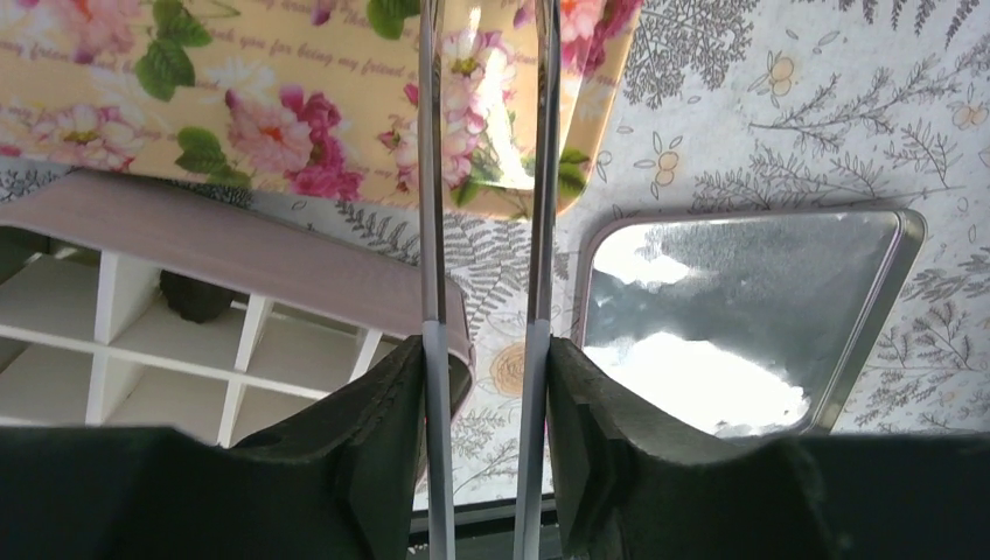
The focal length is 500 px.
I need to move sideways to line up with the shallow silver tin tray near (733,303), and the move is 134 mm right.
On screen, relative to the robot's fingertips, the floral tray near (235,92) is higher.
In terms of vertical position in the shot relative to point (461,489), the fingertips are further up.
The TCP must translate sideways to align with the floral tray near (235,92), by 98 mm left.
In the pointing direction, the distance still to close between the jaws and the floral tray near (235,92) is 96 mm.
